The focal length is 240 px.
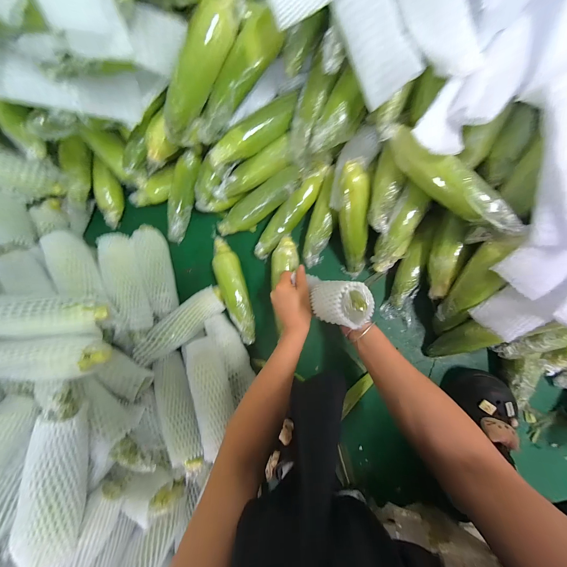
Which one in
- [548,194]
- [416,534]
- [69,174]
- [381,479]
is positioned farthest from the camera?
[69,174]

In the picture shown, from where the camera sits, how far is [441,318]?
0.451 meters

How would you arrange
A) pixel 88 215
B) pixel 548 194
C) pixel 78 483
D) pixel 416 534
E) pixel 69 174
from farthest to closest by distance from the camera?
1. pixel 88 215
2. pixel 69 174
3. pixel 416 534
4. pixel 78 483
5. pixel 548 194

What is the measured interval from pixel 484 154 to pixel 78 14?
559mm

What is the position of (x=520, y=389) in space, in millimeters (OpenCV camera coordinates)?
(424, 190, 432)

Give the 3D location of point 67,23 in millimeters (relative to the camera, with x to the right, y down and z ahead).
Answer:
(-245, -294, 273)

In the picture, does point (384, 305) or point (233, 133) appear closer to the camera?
point (233, 133)

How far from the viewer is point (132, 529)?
438mm

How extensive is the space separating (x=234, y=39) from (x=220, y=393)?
58.5 centimetres

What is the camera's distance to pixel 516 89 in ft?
0.999

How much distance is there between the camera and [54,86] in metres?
0.353

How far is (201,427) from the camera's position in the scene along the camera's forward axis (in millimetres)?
426

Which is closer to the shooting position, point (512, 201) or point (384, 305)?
point (512, 201)

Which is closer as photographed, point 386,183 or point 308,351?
point 386,183

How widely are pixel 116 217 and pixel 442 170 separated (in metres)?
0.694

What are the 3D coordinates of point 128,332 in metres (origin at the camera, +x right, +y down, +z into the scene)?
(-0.300, 0.095, 0.466)

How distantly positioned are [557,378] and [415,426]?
1.232ft

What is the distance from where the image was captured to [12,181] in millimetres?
483

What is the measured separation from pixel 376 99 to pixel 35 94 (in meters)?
0.497

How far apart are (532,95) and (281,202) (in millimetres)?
384

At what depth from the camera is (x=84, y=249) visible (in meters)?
0.477

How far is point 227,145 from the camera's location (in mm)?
451

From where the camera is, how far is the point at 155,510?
1.300ft
